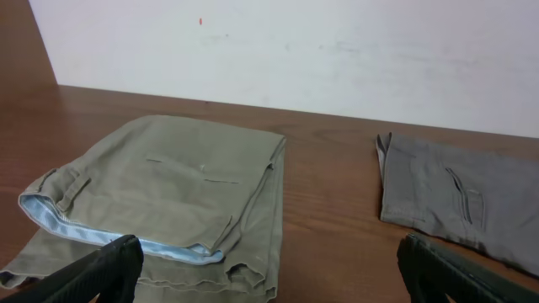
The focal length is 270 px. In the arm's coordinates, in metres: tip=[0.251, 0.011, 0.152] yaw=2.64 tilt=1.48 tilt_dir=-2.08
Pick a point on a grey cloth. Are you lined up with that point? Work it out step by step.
Grey cloth: at (189, 171)
Spot straight below the gripper: below the picture
Offset right in the picture: about -0.091 m
Offset up in the picture: about 0.220 m
Picture right, in the arm's axes = (cos(yaw), sin(yaw)) = (cos(2.64), sin(2.64)) = (-0.877, 0.481)
Picture up, in the arm's axes = (-sin(yaw), cos(yaw)) = (-0.481, -0.877)
Move = offset right * picture right + offset up * picture up = -0.091 * (-0.877, 0.481) + 0.220 * (-0.481, -0.877) = (-0.026, -0.237) m
Goal = tip + move = (0.251, 0.011) + (-0.026, -0.237) = (0.225, -0.226) m
Length of the move = sqrt((-0.026)^2 + (-0.237)^2) = 0.238 m
Lined up (within 0.02 m)? 0.238 >= 0.02, so no
